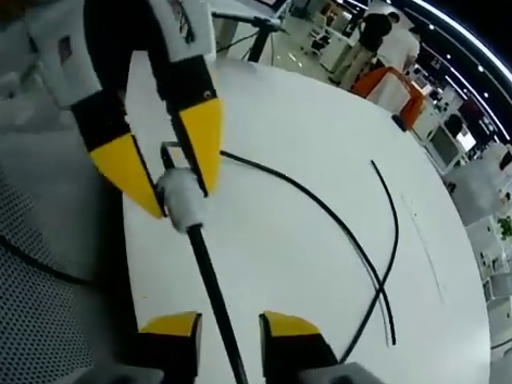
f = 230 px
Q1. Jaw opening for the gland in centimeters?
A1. 2.0

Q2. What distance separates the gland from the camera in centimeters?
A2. 10.3

